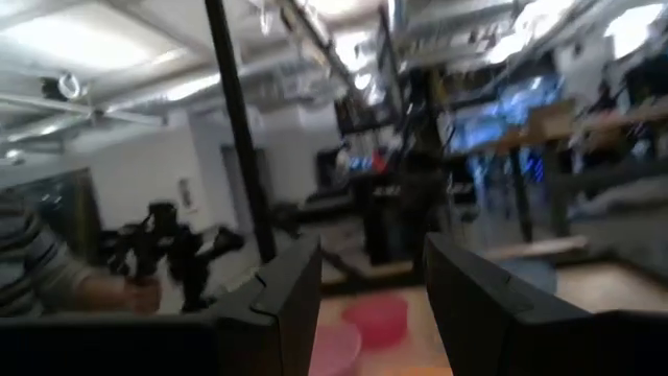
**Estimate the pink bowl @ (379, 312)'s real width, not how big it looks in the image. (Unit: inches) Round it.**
4 inches

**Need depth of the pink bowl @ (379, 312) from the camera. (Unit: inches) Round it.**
24 inches

